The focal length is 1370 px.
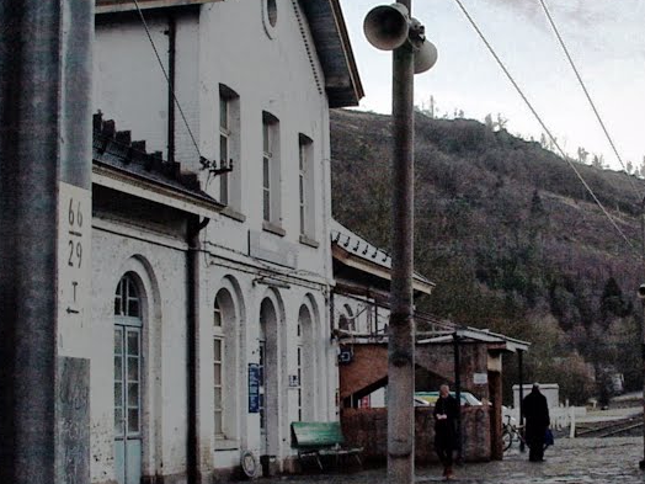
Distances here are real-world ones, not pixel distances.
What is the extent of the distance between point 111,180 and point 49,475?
14085 millimetres

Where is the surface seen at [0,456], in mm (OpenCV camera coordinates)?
(-1176, 784, 5087)

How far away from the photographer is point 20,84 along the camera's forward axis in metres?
5.27

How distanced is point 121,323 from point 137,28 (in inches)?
221

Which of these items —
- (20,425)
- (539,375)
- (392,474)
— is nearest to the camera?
(20,425)

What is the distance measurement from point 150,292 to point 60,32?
16.6m

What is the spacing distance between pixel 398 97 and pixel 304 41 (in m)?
21.6

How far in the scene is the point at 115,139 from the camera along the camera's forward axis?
2260cm

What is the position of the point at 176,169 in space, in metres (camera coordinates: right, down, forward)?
(-2.44, -1.22, 23.16)

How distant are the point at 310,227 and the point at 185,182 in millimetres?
6928

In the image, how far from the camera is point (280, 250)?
2710 cm

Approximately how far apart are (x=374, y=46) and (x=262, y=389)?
18.9m

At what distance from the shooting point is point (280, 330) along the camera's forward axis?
2722 centimetres

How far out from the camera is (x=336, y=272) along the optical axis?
105 ft

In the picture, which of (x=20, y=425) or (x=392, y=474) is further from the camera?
(x=392, y=474)

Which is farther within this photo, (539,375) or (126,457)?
(539,375)

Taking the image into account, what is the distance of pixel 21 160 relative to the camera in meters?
5.21

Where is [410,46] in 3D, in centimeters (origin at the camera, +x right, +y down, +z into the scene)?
(54, -121, 843)

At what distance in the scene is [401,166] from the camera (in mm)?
8340

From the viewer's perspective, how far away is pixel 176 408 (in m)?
22.3

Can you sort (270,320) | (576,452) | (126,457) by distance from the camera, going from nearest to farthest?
(126,457) < (270,320) < (576,452)

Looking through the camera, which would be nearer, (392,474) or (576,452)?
(392,474)

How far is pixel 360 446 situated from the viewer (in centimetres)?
2905
